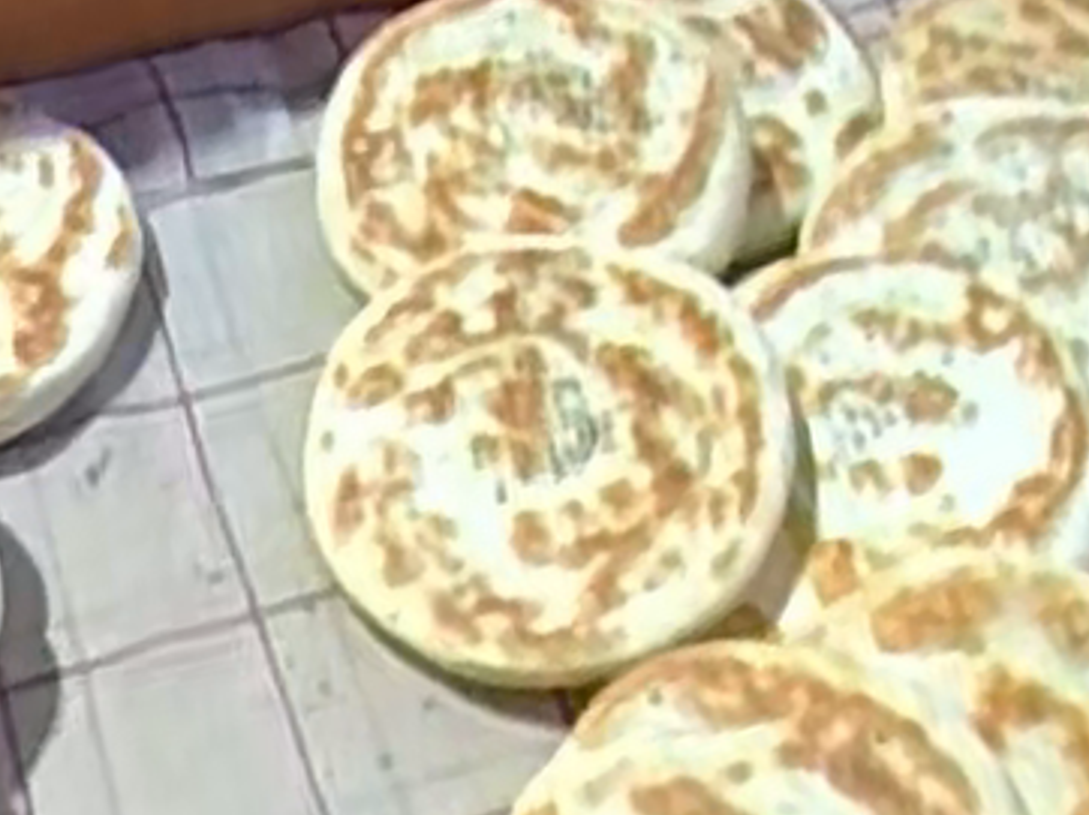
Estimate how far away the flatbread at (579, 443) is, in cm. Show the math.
Endpoints: (302, 467), (798, 467)
Physical span ≈ 13.7 cm
Apparent span = 798 − 302 = 496 px
Focal length ≈ 2180 px
Depth = focal length × physical span ÷ apparent span = 2180 × 13.7 ÷ 496 = 60.2 cm
